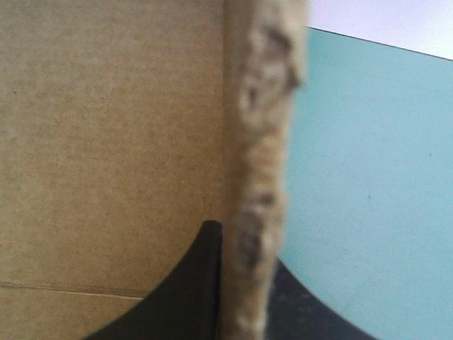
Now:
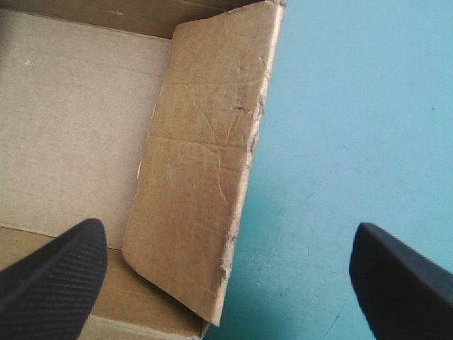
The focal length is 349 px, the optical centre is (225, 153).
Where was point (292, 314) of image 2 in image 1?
out of view
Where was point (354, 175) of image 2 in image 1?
[311, 244]
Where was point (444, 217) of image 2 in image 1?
[385, 283]
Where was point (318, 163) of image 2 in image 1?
[284, 233]
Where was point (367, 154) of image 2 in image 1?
[321, 229]
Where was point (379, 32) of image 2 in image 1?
[330, 145]
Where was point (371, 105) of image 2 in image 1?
[324, 193]
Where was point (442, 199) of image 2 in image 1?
[383, 268]
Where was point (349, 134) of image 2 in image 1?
[307, 213]
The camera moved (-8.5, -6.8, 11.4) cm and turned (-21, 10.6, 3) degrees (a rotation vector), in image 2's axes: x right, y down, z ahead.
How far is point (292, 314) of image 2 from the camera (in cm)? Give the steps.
In image 1: out of view, so can't triangulate
Depth ≈ 28.2 cm
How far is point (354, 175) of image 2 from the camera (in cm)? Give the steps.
In image 1: (311, 244)
Lens distortion: small
Corrected for the turn = (311, 244) rotated by (21, -10.6, -3) degrees = (244, 110)
Disparity in x = 244 - 354 = -110 px
Pixels from centre = 244 - 225 = 19 px
Depth = (focal length × move right - pixels from centre × move ahead) / disparity = (349 × (-8.5) - 19 × 11.4) / (-110) = (-2966.5 - 216.6) / (-110) = -3183.1 / (-110) = 28.9 cm
